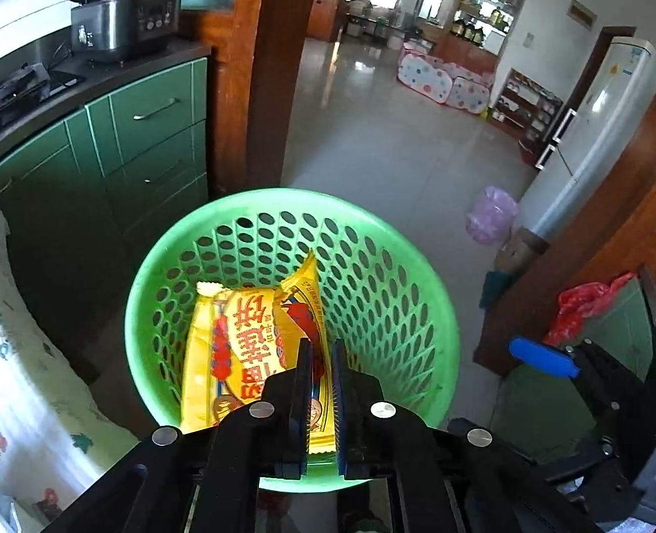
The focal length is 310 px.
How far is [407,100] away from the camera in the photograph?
2.78 m

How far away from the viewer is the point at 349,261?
35.5cm

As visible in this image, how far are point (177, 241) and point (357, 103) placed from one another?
101.73 inches

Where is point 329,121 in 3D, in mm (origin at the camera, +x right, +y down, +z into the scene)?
(16, -1038, 2079)

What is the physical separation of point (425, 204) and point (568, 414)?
4.347ft

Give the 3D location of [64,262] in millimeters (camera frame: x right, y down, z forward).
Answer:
(-686, -12, 604)

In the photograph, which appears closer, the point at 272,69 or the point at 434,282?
the point at 434,282

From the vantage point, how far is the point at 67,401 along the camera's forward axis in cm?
15.3

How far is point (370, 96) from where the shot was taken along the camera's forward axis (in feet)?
8.54

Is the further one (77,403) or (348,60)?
(348,60)

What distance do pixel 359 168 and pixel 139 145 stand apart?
4.255 ft

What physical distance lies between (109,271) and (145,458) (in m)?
0.98

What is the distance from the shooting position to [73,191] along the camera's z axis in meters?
0.55

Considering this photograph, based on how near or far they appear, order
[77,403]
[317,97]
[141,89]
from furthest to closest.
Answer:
[317,97]
[141,89]
[77,403]

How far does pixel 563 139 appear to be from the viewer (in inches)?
51.75

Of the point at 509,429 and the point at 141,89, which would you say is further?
the point at 509,429

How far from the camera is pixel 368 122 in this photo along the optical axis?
2.21 m

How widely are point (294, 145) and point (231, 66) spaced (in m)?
1.03

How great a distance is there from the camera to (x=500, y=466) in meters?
0.05

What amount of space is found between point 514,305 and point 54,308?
153.5 centimetres

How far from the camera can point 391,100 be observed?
8.700 feet

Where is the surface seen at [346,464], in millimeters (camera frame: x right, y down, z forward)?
(5, 47, 63)

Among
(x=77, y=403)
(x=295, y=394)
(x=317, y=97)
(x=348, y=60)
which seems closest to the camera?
(x=295, y=394)
